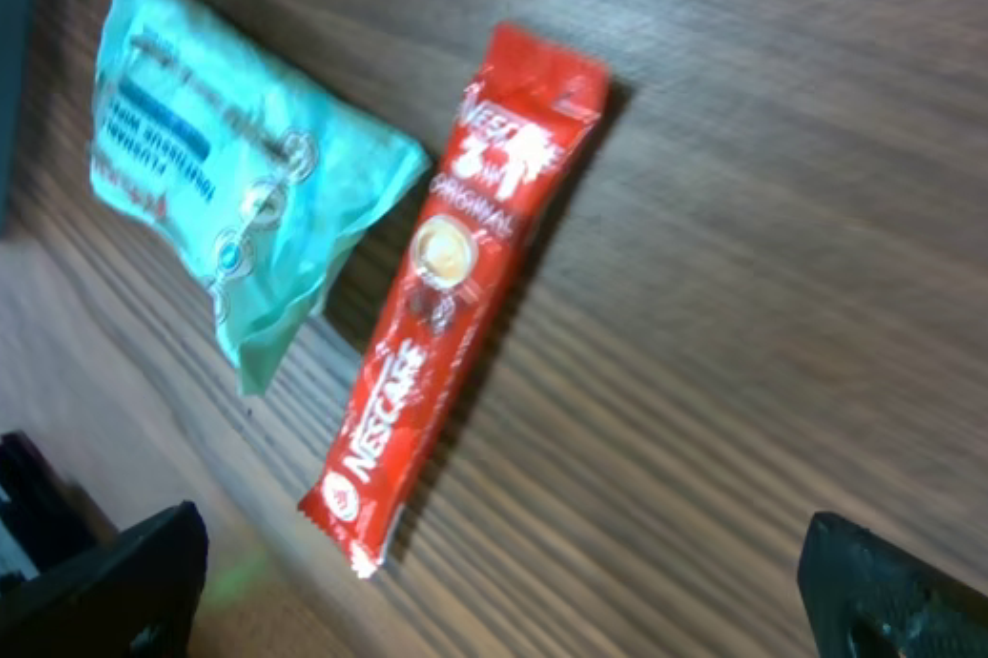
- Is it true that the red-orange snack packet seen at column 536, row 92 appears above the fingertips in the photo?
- yes
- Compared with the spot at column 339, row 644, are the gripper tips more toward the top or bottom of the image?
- top
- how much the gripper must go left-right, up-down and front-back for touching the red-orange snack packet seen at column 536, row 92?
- 0.7 cm to the right, then 5.9 cm up, then 7.4 cm forward
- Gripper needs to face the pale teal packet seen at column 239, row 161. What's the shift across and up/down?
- 7.0 cm to the left, then 4.0 cm up
